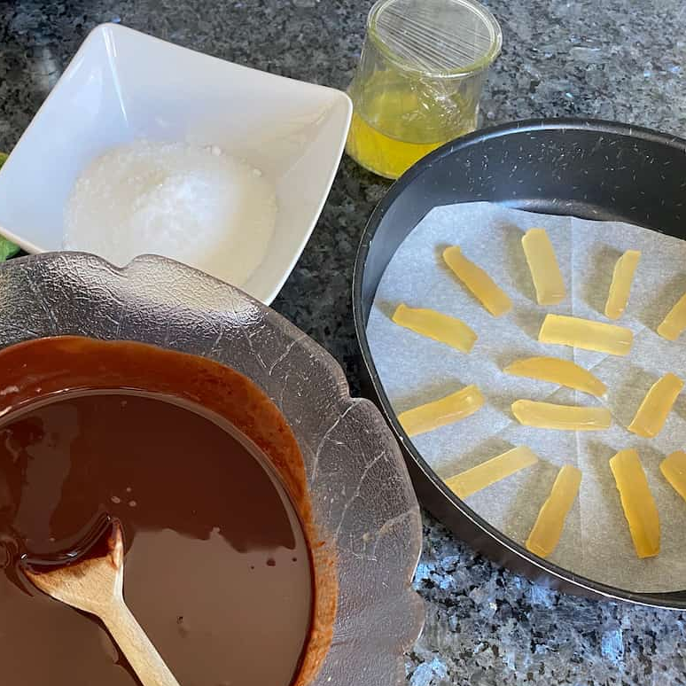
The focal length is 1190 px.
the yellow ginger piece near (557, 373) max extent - 4.6 centimeters.
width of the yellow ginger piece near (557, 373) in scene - 1.3 centimeters.
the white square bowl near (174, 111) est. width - 15.6 centimeters.
